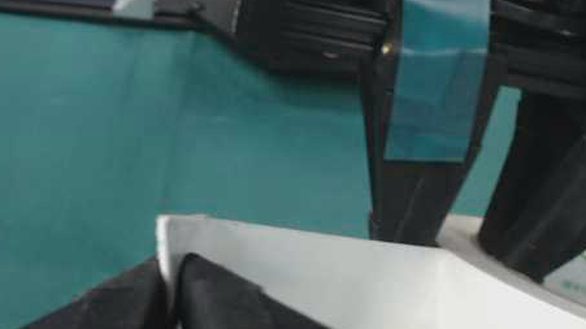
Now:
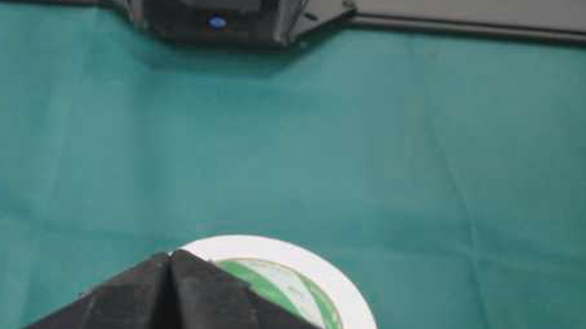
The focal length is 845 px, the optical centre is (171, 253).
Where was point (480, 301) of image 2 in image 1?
out of view
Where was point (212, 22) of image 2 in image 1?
[326, 54]
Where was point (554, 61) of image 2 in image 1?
out of view
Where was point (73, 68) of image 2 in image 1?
[171, 100]
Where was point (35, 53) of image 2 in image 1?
[129, 82]
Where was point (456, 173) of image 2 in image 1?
out of view
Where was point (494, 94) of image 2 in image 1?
out of view
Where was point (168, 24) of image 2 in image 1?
[277, 53]
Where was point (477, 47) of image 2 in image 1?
out of view
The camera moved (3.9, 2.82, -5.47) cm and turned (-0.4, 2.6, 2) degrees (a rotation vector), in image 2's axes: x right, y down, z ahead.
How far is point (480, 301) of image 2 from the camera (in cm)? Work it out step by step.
In image 1: out of view, so can't triangulate
Depth by eye ≈ 42.6 cm
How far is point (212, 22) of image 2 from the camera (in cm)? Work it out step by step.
In image 1: (326, 54)
Lens distortion: small
With the camera's turn undone = (326, 54) rotated by (0.4, -2.6, -2) degrees = (280, 45)
Shift in x = 280 - 212 = 68 px
Pixels from centre = 280 - 171 = 109 px
Depth = (focal length * move right - pixels from centre * move ahead) / shift = (845 * 3.9 - 109 * (-5.47)) / 68 = (3295.5 - (-596.23)) / 68 = 3891.73 / 68 = 57.2 cm
